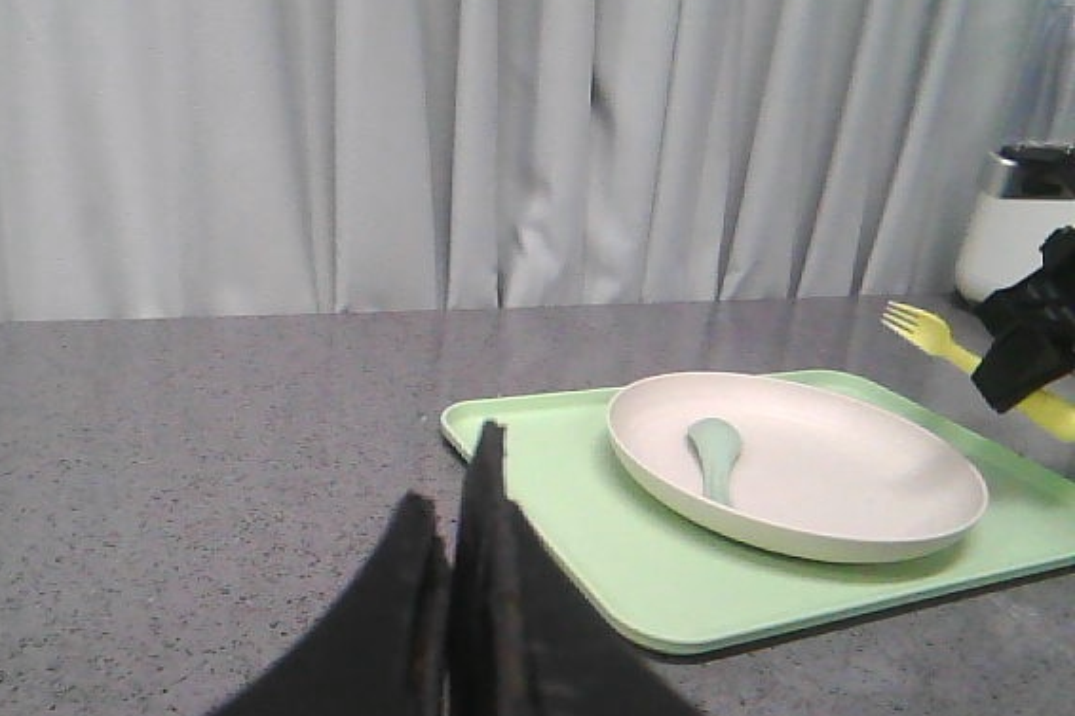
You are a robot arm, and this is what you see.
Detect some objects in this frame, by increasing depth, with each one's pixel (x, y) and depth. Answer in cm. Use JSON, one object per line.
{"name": "green tray", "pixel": [669, 584], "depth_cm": 47.8}
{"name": "green spoon", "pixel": [715, 443], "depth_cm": 60.6}

